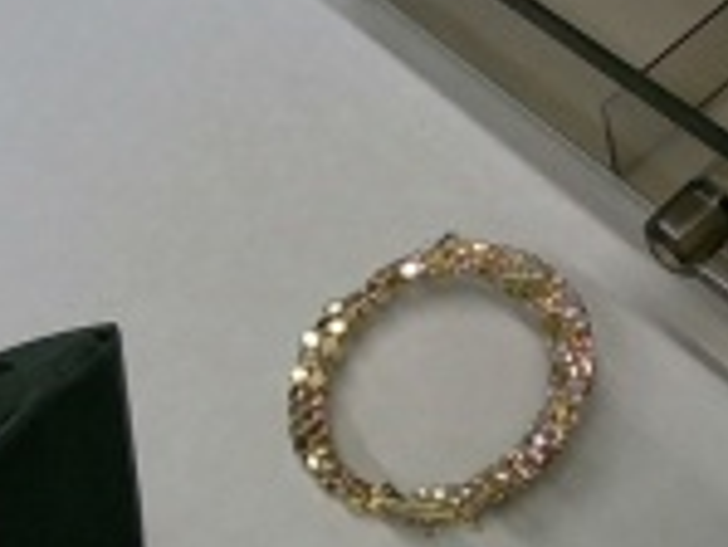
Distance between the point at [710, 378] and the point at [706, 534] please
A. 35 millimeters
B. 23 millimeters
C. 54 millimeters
B. 23 millimeters
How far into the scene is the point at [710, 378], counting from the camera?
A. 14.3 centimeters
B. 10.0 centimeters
A. 14.3 centimeters
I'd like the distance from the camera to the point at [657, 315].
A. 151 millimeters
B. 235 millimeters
A. 151 millimeters
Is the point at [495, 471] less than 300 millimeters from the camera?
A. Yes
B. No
A. Yes
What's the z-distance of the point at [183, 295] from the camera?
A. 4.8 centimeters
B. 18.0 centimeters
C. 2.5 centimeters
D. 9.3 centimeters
B. 18.0 centimeters
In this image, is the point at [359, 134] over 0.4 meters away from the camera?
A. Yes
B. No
B. No
